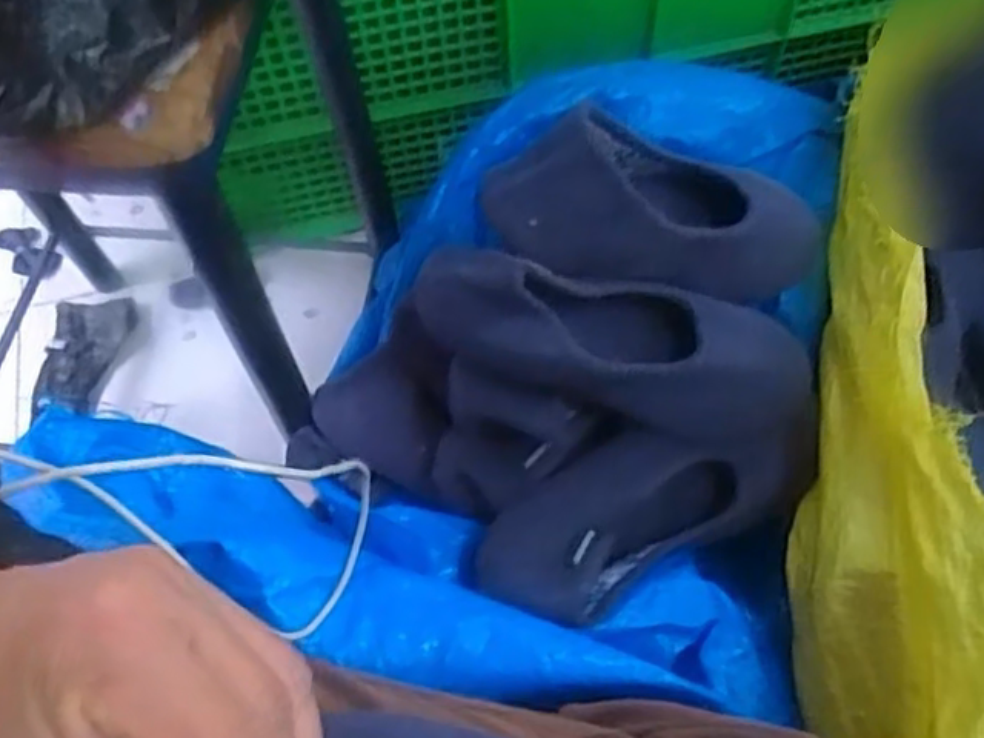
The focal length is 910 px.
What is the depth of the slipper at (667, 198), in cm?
55.4
